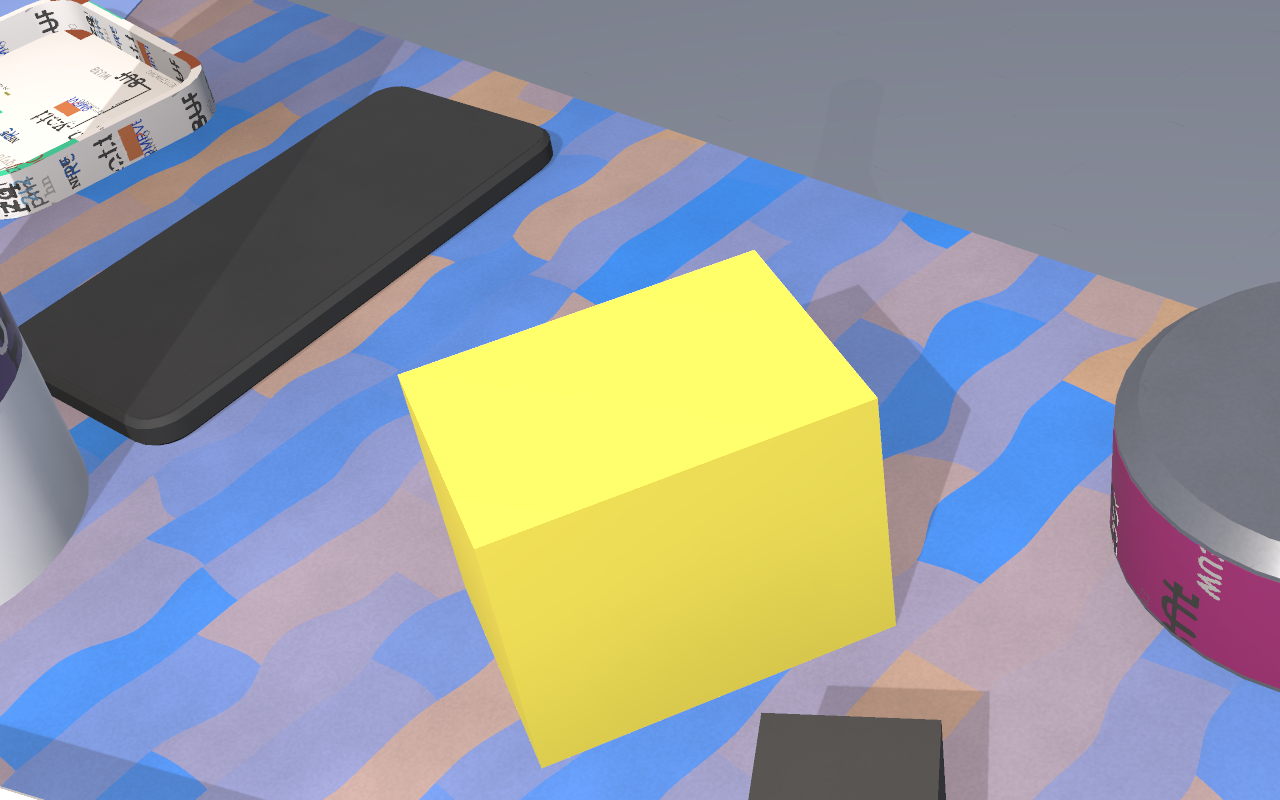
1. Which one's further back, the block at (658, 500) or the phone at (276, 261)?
phone
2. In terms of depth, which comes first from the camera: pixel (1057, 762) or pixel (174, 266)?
pixel (1057, 762)
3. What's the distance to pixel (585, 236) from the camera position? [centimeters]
43.0
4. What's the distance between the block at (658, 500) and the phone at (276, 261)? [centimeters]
19.3
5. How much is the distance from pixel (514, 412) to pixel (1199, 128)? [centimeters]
178.5
